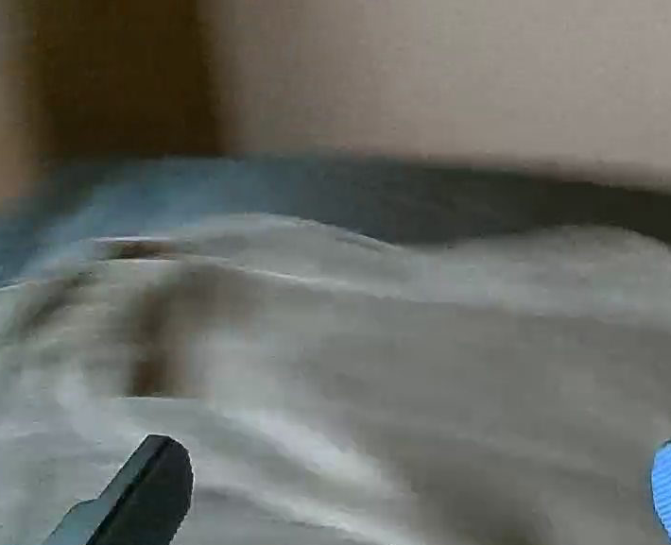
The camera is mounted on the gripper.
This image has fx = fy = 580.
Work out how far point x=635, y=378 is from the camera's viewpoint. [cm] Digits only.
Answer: 24.9
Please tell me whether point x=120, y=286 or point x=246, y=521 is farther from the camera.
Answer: point x=120, y=286
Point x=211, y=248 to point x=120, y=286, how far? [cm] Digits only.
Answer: 6.3
